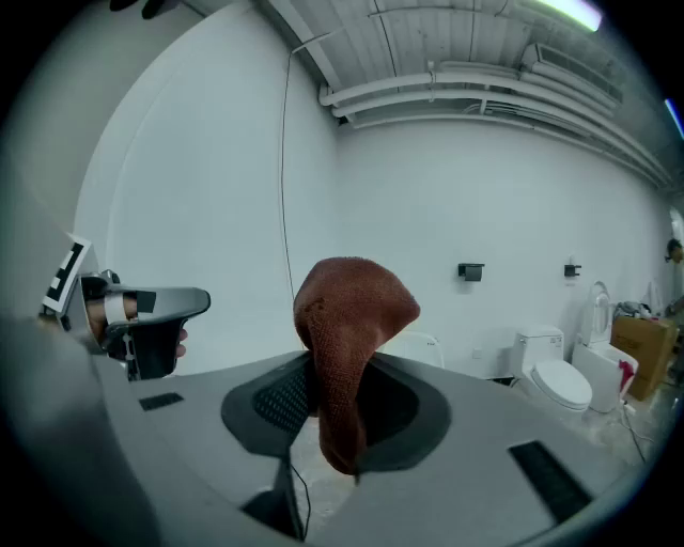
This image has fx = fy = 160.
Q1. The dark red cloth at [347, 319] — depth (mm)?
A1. 86 mm

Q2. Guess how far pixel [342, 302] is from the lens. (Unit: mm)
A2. 90 mm

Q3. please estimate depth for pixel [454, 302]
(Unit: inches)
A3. 44.3 in

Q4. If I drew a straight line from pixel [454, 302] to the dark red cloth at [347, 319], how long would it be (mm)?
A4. 1386 mm

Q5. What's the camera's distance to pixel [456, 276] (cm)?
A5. 111.9 cm

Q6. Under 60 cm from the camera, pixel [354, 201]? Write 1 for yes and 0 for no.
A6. 0

